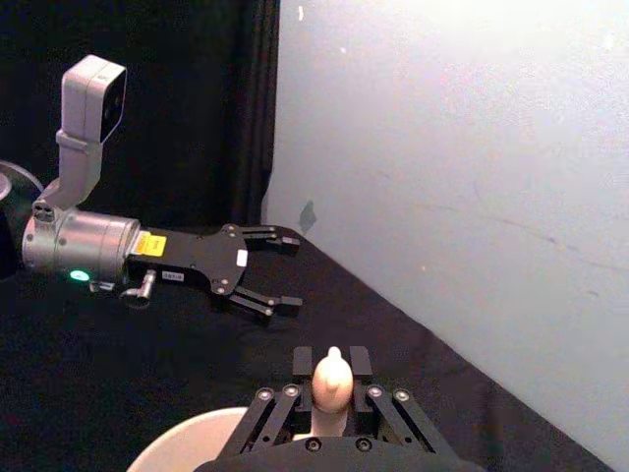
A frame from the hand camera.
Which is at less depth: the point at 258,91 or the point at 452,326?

The point at 452,326

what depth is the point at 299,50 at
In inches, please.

About 32.1 inches

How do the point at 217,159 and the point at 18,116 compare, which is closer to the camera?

The point at 18,116

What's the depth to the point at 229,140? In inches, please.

About 37.2 inches

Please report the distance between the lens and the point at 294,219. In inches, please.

About 34.3 inches

